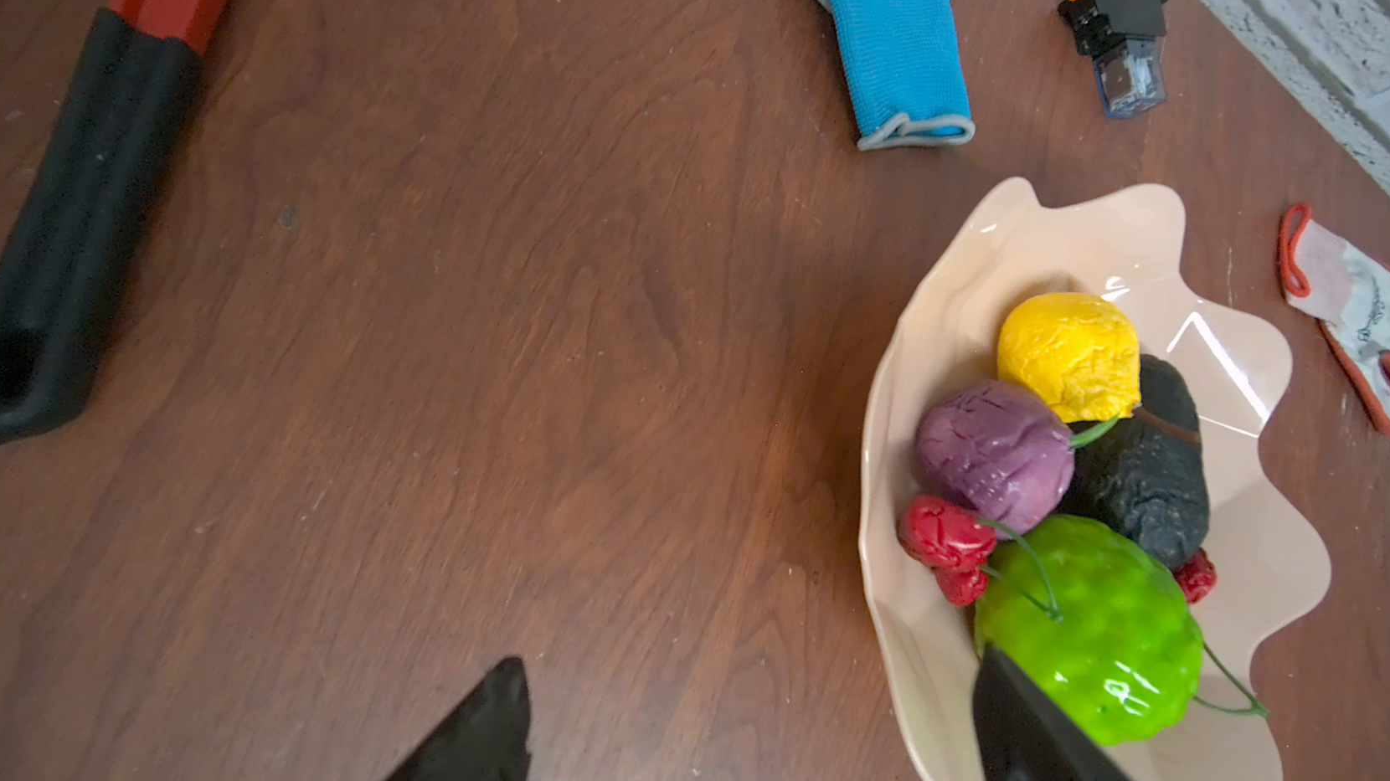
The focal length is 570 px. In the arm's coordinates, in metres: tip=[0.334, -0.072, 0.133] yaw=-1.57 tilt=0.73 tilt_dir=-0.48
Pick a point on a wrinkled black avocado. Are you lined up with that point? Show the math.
Wrinkled black avocado: at (1140, 487)
Spot straight below the gripper: (620, 558)
Error right in the picture ≈ 0.208 m
Error up in the picture ≈ 0.021 m
Picture right, in the arm's axes = (cos(yaw), sin(yaw)) = (cos(-1.57), sin(-1.57)) = (0.001, -1.000)
Picture up, in the arm's axes = (-sin(yaw), cos(yaw)) = (1.000, 0.001)
Move = error right × picture right + error up × picture up = 0.208 × (0.001, -1.000) + 0.021 × (1.000, 0.001) = (0.021, -0.208) m
New position = tip + move = (0.334, -0.072) + (0.021, -0.208) = (0.355, -0.280) m
Length of the move = √(0.021² + (-0.208)²) = 0.209 m
Lined up (within 0.02 m)? 0.209 ≥ 0.02, so no
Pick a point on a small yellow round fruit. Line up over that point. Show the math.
Small yellow round fruit: at (1067, 341)
Spot straight below the gripper: (620, 558)
Error right in the picture ≈ 0.168 m
Error up in the picture ≈ 0.077 m
Picture right, in the arm's axes = (cos(yaw), sin(yaw)) = (cos(-1.57), sin(-1.57)) = (0.001, -1.000)
Picture up, in the arm's axes = (-sin(yaw), cos(yaw)) = (1.000, 0.001)
Move = error right × picture right + error up × picture up = 0.168 × (0.001, -1.000) + 0.077 × (1.000, 0.001) = (0.077, -0.168) m
New position = tip + move = (0.334, -0.072) + (0.077, -0.168) = (0.411, -0.240) m
Length of the move = √(0.077² + (-0.168)²) = 0.185 m
Lined up before the move (within 0.02 m)? 0.185 ≥ 0.02, so no
